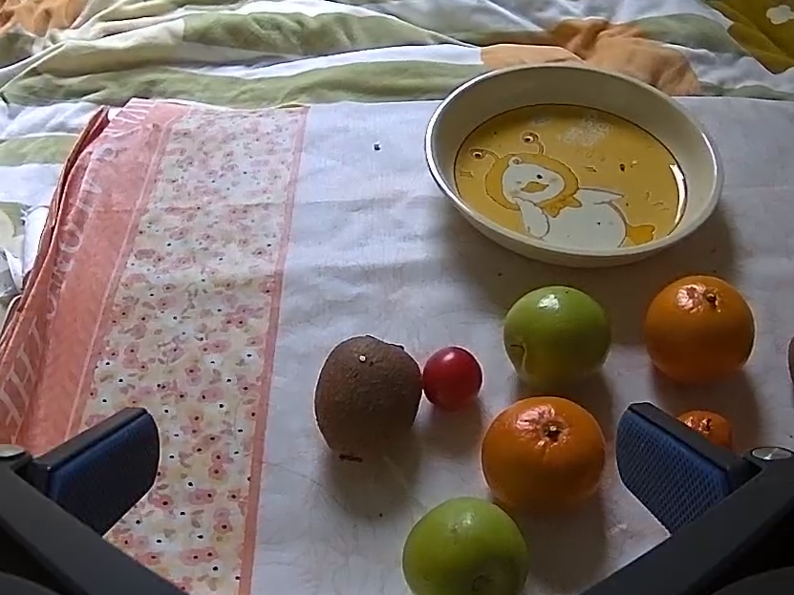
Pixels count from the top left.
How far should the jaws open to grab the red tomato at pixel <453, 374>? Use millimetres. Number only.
31
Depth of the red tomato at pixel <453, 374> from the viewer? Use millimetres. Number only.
358
